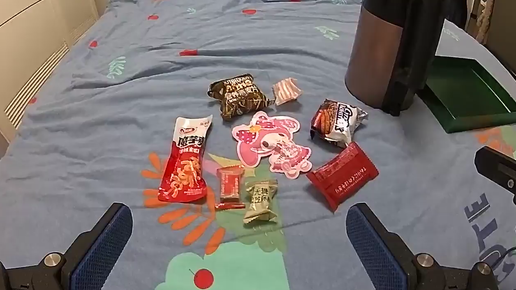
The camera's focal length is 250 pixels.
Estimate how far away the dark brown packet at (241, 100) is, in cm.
41.0
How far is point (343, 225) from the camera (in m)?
0.253
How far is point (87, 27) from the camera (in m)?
1.375
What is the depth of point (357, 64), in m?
0.394
